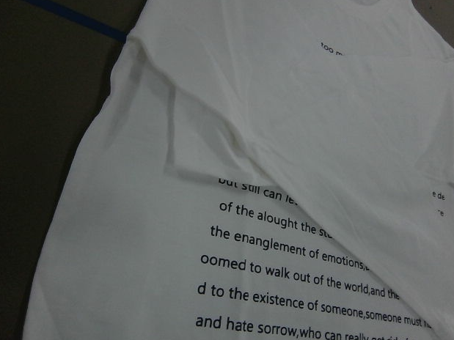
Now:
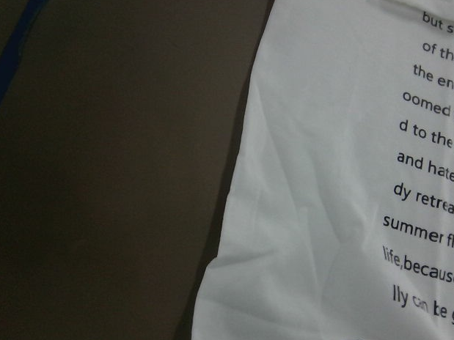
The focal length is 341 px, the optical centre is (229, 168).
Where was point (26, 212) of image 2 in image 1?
out of view
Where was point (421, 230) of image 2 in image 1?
out of view
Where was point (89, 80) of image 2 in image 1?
out of view
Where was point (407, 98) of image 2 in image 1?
[205, 260]
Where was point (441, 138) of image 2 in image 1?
[238, 292]
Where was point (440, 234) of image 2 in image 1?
out of view
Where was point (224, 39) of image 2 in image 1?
[4, 240]
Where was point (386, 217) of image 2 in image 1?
out of view
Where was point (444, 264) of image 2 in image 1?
out of view
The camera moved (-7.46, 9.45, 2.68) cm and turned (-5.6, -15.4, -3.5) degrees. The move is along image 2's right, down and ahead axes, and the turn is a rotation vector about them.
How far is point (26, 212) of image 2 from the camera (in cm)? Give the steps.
In image 1: out of view, so can't triangulate
Depth by eye ≈ 16.7 cm
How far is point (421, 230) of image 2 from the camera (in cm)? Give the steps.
In image 1: out of view, so can't triangulate
Depth by eye ≈ 22.0 cm
